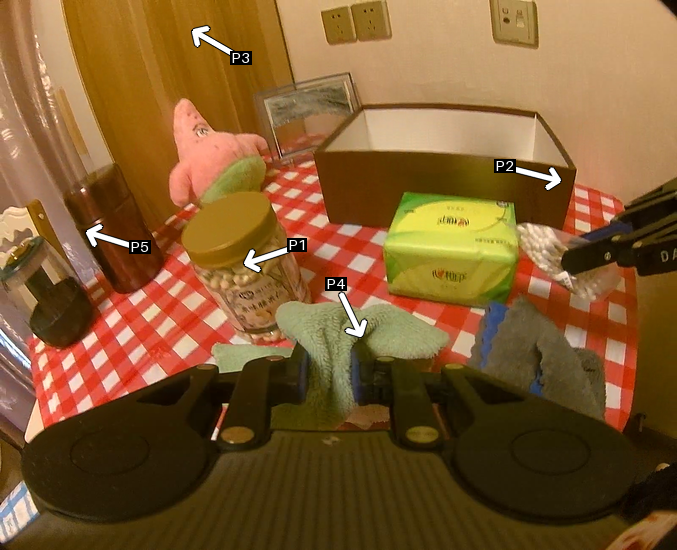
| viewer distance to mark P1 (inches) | 10.7 |
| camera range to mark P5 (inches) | 14.7 |
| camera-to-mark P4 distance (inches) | 5.8 |
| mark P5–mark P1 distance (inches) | 12.3 |
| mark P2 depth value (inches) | 11.5 |
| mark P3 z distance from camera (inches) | 19.0 |
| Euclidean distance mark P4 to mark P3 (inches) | 27.5 |
